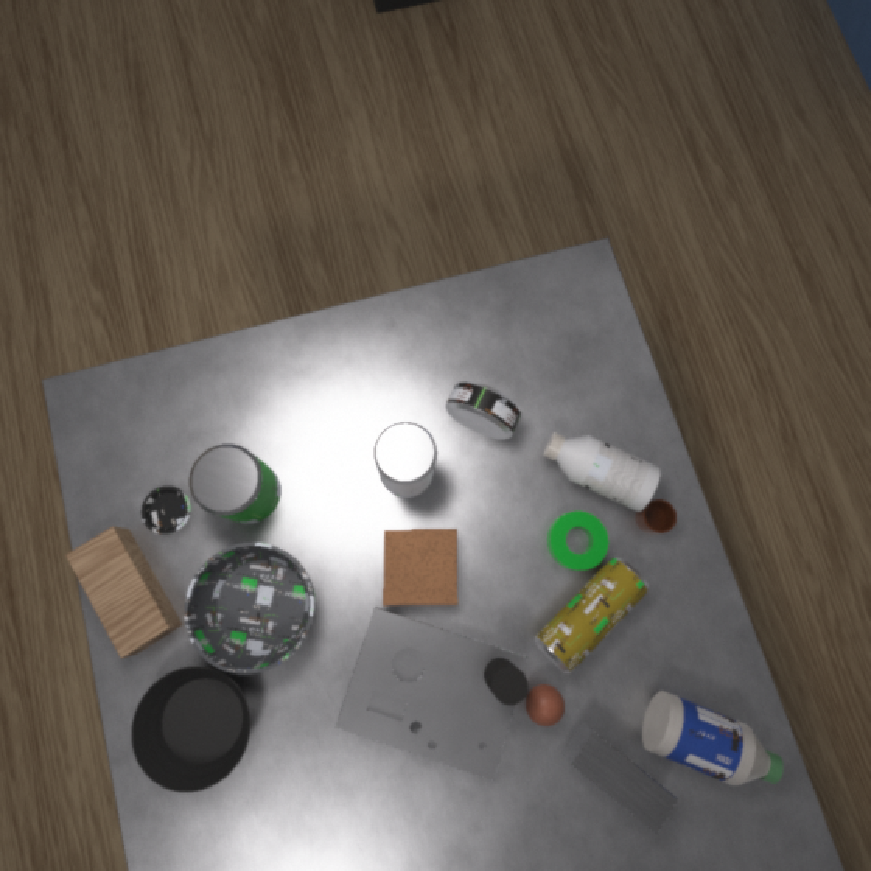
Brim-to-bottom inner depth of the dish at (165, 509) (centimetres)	0.7 centimeters
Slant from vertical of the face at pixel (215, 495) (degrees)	90 degrees
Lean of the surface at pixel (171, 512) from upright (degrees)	90 degrees
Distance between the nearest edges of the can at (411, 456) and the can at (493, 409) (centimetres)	4.8 centimeters
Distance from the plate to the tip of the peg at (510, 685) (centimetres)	7.0 centimeters
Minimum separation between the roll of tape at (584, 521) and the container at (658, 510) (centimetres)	4.3 centimeters
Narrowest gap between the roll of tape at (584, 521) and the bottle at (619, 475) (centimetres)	2.5 centimeters
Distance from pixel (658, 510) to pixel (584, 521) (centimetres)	9.8 centimeters
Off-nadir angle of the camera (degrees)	12 degrees
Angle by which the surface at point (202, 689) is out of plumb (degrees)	90 degrees
